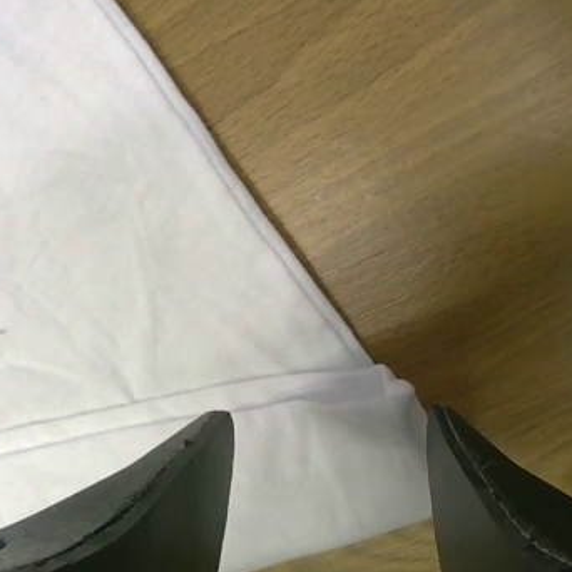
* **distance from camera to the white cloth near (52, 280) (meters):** 0.202
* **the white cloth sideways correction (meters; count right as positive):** -0.086
